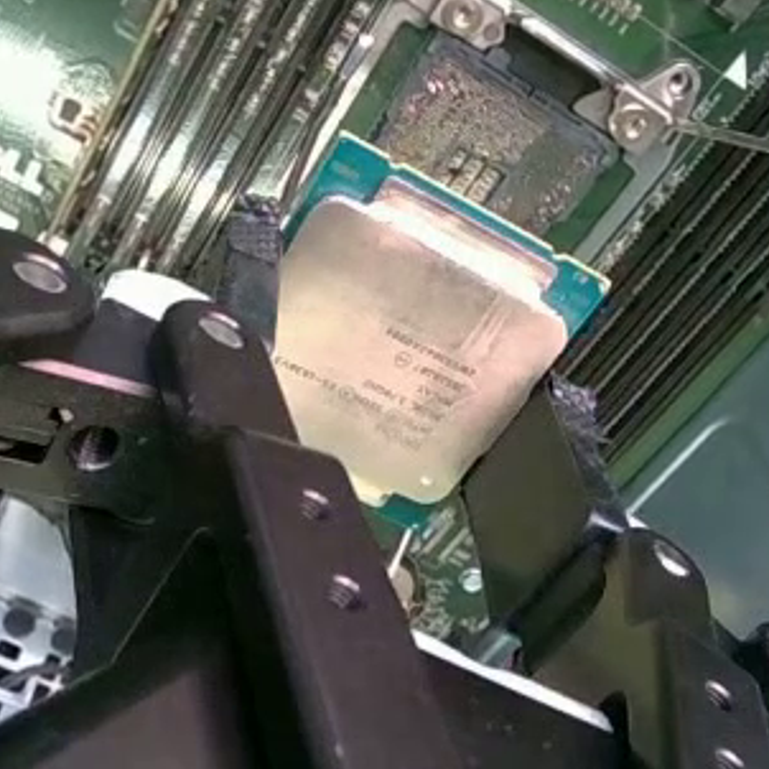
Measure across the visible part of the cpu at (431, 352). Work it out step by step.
Actual size ≈ 4.2 cm
Edges: (283, 253), (518, 410)
Apparent size = √((518 − 283)² + (410 − 253)²) = 283 px
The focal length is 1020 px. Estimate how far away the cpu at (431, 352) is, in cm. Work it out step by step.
Depth = focal length × actual size ÷ apparent size = 1020 × 4.2 ÷ 283 = 15.1 cm
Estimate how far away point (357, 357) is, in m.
0.146
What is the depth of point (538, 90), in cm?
22.7
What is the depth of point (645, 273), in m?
0.248
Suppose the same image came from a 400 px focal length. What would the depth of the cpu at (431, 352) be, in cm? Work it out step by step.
Depth = focal length × actual size ÷ apparent size = 400 × 4.2 ÷ 283 = 5.9 cm
